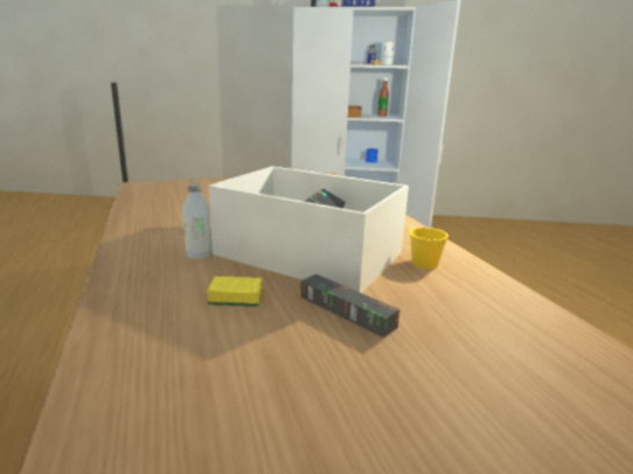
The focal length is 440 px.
Input: what is distance of the sponge near [235, 291] to the camera
Output: approximately 81.0 centimeters
Input: Looking at this photo, would you say the point at [349, 167] is nearer to the camera than the point at [368, 302]? (Y/N)
Output: N
Input: Which is the more faraway one, the point at [243, 294] or the bottle near [196, 223]?
Output: the bottle near [196, 223]
Input: Which object, the cup near [426, 249] or the box near [350, 305], has more distance to the camera?
Output: the cup
Input: Range to the point at [415, 201]?
Output: approximately 261.4 centimeters
Input: Please report the distance between the lens and the point at [397, 315].
Output: approximately 75.7 centimeters
Input: How far into the scene is the point at [310, 192], counting from the camera?
Output: approximately 115.7 centimeters
Input: Quick sanity check: the point at [343, 194] more than 200 centimeters out from the camera? (Y/N)
Output: N
